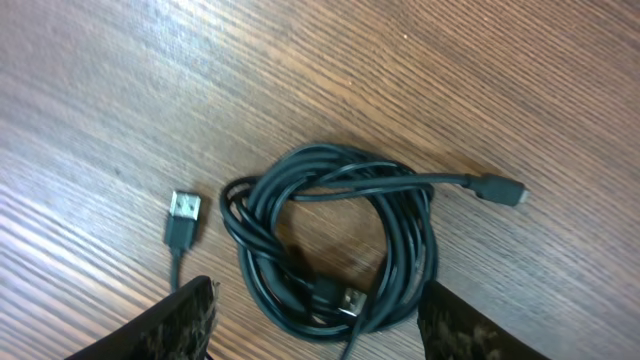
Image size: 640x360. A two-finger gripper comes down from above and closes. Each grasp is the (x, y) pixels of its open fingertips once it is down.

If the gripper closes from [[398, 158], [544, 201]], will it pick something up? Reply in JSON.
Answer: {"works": false, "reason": "blocked"}

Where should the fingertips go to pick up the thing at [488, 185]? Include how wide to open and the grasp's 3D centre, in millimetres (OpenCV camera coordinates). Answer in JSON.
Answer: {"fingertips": [[460, 214], [483, 146]], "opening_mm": 35, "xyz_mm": [74, 0, 158]}

